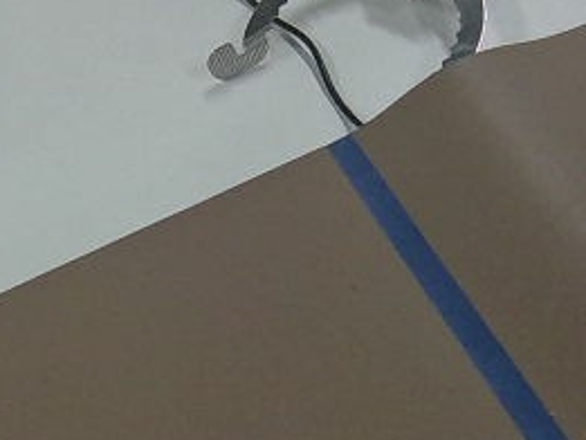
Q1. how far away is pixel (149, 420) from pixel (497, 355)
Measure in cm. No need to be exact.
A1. 11 cm

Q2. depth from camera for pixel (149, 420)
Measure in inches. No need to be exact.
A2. Somewhere near 13 in.

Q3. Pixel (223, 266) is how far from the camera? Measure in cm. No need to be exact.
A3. It's about 36 cm away.

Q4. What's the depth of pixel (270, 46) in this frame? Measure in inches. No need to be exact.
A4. 22 in from the camera.

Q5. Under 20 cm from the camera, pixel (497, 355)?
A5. no

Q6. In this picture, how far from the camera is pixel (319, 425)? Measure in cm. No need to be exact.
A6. Pixel (319, 425) sits about 32 cm away.

